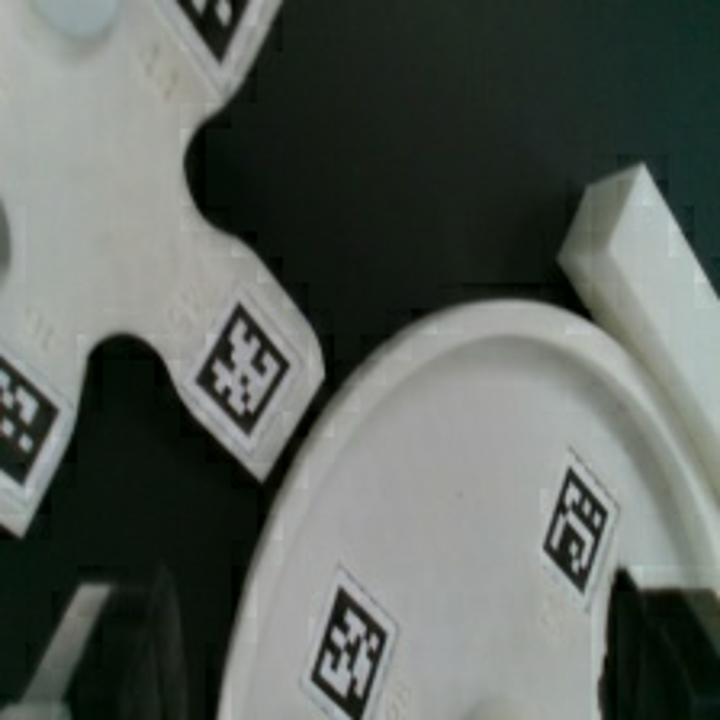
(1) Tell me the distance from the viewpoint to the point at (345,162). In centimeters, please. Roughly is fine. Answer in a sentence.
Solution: From where the picture was taken, the point at (345,162) is about 18 cm away.
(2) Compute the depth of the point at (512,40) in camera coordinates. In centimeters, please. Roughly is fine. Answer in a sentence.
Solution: The depth of the point at (512,40) is 19 cm.
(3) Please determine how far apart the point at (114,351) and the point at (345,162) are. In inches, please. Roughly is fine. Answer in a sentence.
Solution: The actual distance between the point at (114,351) and the point at (345,162) is close to 3 in.
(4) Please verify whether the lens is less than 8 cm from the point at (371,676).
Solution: no
